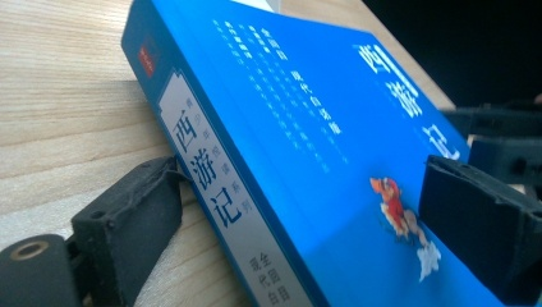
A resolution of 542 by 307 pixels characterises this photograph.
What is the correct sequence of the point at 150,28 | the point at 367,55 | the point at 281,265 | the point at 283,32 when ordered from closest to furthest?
1. the point at 281,265
2. the point at 150,28
3. the point at 283,32
4. the point at 367,55

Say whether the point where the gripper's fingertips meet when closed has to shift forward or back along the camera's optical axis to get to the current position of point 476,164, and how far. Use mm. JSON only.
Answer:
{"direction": "forward", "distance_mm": 25}

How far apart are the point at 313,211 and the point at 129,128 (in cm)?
7.9

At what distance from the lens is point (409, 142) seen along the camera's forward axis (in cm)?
13.3

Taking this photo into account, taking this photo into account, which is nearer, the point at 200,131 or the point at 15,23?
the point at 200,131

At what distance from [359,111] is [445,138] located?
0.078 metres

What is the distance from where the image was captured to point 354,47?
165mm

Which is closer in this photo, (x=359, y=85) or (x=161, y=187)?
(x=161, y=187)

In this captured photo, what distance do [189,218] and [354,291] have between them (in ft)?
0.203

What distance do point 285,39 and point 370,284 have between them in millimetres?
102

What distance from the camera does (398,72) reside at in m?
0.186

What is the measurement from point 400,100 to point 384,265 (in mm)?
114

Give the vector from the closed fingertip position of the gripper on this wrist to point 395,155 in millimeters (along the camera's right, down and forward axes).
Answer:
(43, -7, 4)

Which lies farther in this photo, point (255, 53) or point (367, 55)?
point (367, 55)

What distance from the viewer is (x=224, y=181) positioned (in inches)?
3.05

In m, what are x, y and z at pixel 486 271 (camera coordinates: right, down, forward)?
(0.051, 0.028, 0.066)

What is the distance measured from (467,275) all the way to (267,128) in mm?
79

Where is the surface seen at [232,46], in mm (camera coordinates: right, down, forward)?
(-14, -37, 95)

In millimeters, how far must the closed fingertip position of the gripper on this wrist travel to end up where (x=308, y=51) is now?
57

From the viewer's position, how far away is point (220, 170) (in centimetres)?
7.8

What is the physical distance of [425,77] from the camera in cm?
40.4

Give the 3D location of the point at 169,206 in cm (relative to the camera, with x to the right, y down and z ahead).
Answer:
(-3.0, 1.5, 8.0)

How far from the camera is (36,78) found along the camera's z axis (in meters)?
0.099

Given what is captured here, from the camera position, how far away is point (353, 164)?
0.097 m

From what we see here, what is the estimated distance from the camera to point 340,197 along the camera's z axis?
0.083 meters

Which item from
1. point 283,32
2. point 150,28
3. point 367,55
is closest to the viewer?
point 150,28

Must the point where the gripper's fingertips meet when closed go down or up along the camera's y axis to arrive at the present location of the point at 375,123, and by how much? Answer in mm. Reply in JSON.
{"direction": "up", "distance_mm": 21}
